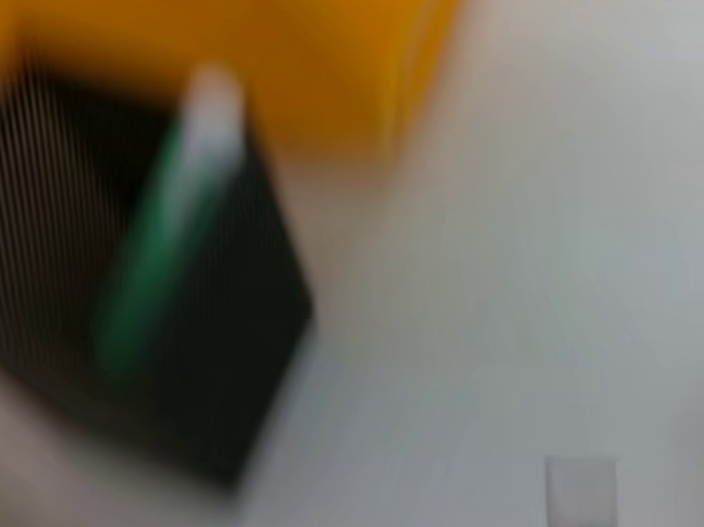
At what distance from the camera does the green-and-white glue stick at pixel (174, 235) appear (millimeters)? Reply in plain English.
Seen from the camera, the green-and-white glue stick at pixel (174, 235) lies at a depth of 215 mm.
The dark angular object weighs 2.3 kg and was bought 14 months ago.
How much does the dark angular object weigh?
The dark angular object weighs 2.3 kg.
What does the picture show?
A blurry close-up of a dark angular object with a green-and-white stick-like item, an orange object above it, and a pale surface.
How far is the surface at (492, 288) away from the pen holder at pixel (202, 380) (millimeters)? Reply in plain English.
The vector from the surface at (492, 288) to the pen holder at pixel (202, 380) has a length of 110 mm.
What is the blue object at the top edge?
The object at the top edge is orange, not blue, and it's too blurry to identify.
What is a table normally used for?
A table is normally used for putting things on and working at.
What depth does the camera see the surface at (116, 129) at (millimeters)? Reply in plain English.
The surface at (116, 129) sits 257 mm from the camera.
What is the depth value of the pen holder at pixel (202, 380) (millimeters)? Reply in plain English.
The distance between the lens and the pen holder at pixel (202, 380) is 246 mm.
